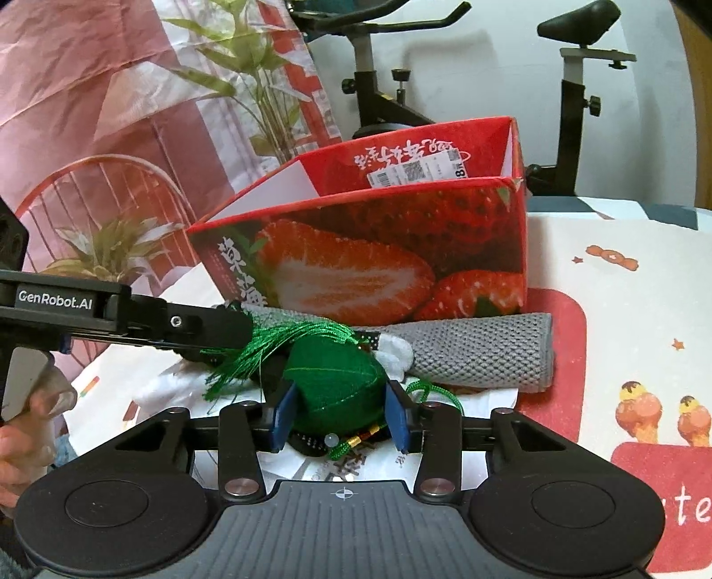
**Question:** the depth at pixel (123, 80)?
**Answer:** 389 mm

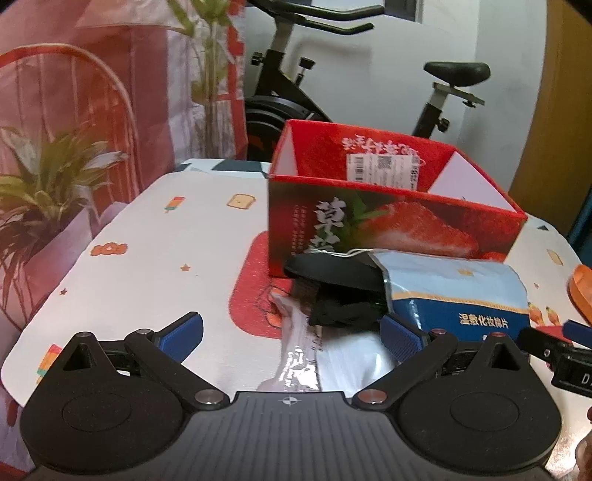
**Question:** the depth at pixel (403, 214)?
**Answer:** 248 mm

